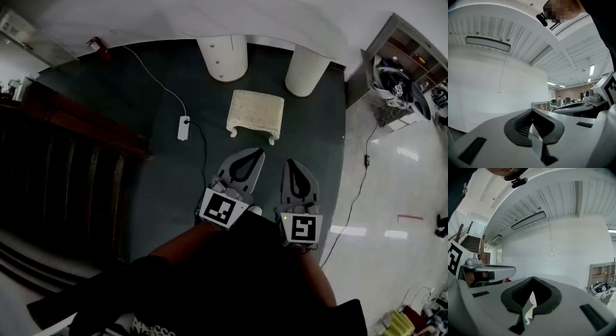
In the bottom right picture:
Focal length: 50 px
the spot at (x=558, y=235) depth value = 1.29m
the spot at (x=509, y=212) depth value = 1.28m
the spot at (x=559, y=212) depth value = 1.17m
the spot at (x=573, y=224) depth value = 1.05m
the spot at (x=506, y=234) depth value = 2.70m
